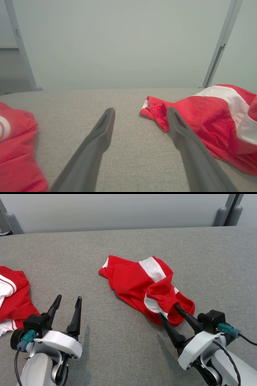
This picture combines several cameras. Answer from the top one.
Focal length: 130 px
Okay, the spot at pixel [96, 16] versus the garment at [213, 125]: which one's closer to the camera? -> The garment at [213, 125].
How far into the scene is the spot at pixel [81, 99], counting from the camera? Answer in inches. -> 14.3 in.
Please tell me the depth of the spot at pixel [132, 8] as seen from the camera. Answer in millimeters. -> 576 mm.
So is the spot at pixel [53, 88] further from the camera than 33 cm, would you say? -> Yes.
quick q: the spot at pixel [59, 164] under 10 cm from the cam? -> No.
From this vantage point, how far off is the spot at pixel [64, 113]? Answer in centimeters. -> 30.6 cm.
